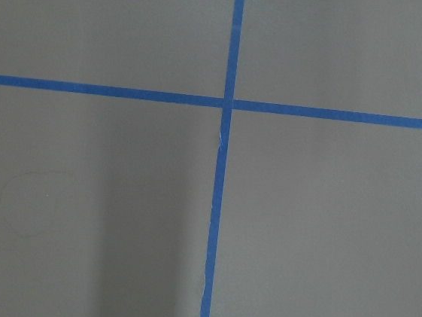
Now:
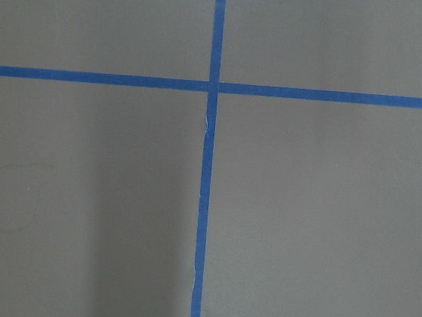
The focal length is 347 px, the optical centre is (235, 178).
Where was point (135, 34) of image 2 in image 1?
[155, 52]
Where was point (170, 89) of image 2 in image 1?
[186, 104]
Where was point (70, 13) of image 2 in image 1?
[94, 30]
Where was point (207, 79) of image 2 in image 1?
[222, 96]
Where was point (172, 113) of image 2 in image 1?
[188, 127]
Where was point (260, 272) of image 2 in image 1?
[267, 280]
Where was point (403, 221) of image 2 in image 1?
[404, 235]
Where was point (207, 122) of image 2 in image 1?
[220, 136]
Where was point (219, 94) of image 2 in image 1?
[233, 110]
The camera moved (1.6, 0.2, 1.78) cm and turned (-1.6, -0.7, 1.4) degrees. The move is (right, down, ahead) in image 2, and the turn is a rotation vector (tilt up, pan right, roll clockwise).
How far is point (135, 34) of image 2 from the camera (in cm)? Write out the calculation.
Same point in image 1: (155, 52)
Lens distortion: small
Corrected for the turn = (155, 52) rotated by (1.6, 0.7, -1.4) degrees = (155, 43)
Parallax in x = 155 − 135 = 20 px
Pixels from centre = 155 − 235 = -80 px
Depth = (focal length × move right − pixels from centre × move ahead) ÷ parallax = (347 × 1.6 − (-80) × 1.78) ÷ 20 = (555.2 − (-142.4)) ÷ 20 = 697.6 ÷ 20 = 34.9 cm
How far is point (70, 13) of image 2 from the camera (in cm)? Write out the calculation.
Same point in image 1: (94, 30)
Lens distortion: small
Corrected for the turn = (94, 30) rotated by (1.6, 0.7, -1.4) degrees = (94, 23)
Parallax in x = 94 − 70 = 24 px
Pixels from centre = 94 − 235 = -141 px
Depth = (focal length × move right − pixels from centre × move ahead) ÷ parallax = (347 × 1.6 − (-141) × 1.78) ÷ 24 = (555.2 − (-250.98)) ÷ 24 = 806.18 ÷ 24 = 33.6 cm
